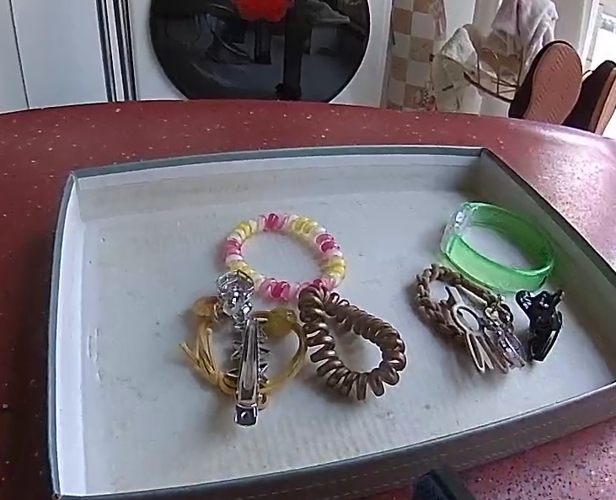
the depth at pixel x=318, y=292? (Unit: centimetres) 23.8 centimetres.
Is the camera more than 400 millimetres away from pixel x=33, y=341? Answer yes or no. No.
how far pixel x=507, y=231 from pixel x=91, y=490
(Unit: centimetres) 29.0 centimetres.
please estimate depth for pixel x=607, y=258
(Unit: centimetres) 34.5 centimetres.
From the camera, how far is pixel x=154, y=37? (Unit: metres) 1.060 metres.
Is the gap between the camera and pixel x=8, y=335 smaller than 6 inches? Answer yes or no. No.
